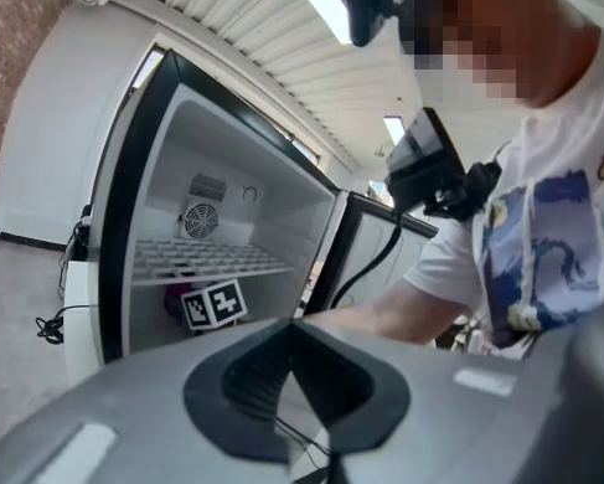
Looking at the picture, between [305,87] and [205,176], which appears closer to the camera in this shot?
[205,176]

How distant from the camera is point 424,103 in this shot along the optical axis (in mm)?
1446

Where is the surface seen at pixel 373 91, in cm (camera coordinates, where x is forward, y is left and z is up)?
(172.2, -86.5, 172.5)

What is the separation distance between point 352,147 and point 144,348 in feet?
13.172

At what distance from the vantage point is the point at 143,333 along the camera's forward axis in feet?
0.954

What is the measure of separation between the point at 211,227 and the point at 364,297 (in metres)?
0.383

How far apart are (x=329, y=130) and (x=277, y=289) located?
3.474 meters

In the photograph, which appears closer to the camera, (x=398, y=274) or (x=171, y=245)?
(x=171, y=245)

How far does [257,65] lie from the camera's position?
5.690 feet

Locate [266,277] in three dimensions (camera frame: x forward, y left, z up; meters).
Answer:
(0.475, 0.093, -0.093)

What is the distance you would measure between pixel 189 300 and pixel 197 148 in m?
0.256

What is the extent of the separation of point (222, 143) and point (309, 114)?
10.413 feet

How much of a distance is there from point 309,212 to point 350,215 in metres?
0.094

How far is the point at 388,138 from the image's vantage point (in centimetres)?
261.5

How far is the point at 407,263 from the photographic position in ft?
1.353

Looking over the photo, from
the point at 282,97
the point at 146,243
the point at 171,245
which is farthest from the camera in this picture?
the point at 282,97

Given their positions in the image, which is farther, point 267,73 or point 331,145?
point 331,145

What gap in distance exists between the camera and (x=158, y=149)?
105 millimetres

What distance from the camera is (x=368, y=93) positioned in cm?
178.9

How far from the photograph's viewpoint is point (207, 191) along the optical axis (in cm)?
34.8

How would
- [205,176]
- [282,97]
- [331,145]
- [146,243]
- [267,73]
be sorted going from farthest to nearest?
[331,145], [282,97], [267,73], [205,176], [146,243]

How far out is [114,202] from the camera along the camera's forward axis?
0.307 feet

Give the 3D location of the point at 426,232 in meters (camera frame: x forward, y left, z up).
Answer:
(0.398, -0.291, 0.019)
